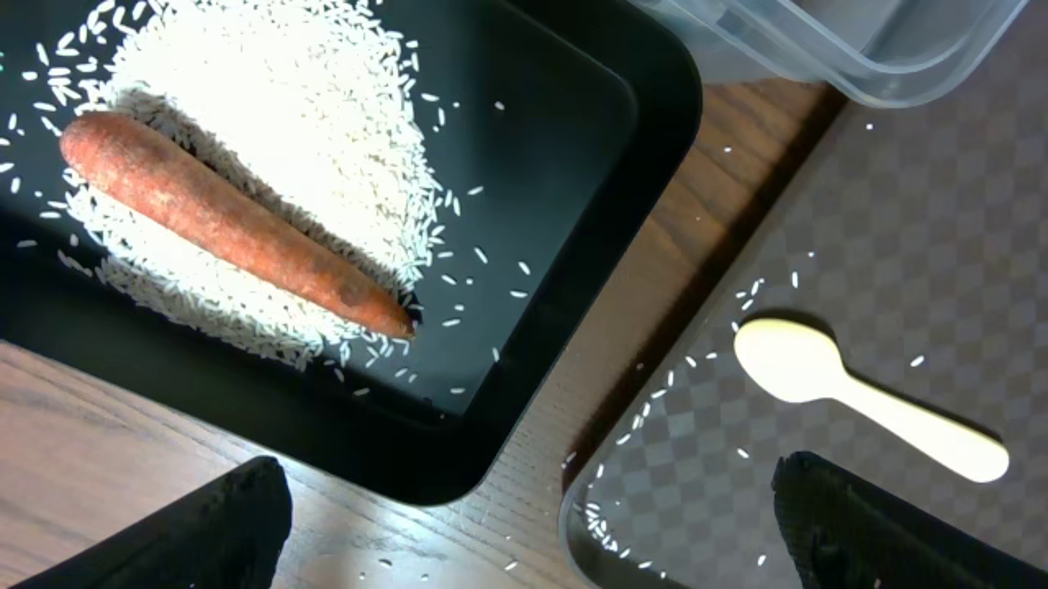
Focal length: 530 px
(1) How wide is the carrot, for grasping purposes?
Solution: Around 2.2 cm.
